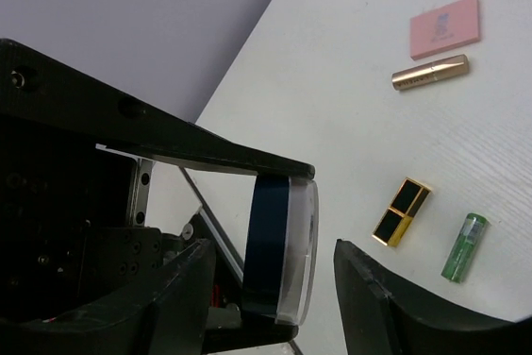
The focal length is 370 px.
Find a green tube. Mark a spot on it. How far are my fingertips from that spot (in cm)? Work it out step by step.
Where the fingertips would meet: pixel (273, 245), depth ≈ 14.9 cm
Green tube: pixel (461, 253), depth ≈ 35.1 cm
Forward = object depth - fingertip depth = 35.1 - 14.9 = 20.2 cm
Right of the fingertips ≈ 17.9 cm
Down from the fingertips ≈ 3.7 cm
Distance = √(forward² + right² + down²) = √(20.2² + 17.9² + 3.7²) = 27.2 cm
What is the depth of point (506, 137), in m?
0.360
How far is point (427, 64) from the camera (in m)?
0.411
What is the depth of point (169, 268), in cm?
10.8
